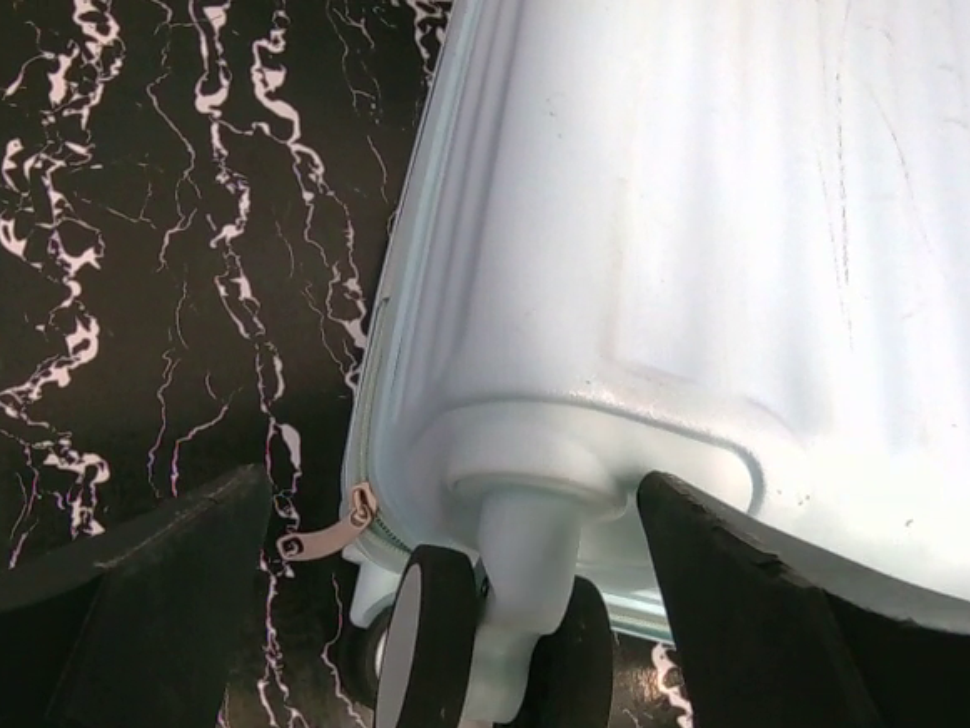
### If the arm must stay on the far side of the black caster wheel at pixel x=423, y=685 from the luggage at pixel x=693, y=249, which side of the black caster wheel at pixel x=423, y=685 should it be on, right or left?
left

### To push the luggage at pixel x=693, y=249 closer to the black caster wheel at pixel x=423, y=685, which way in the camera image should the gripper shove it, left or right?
left

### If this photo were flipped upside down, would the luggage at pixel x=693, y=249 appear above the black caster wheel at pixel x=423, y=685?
no

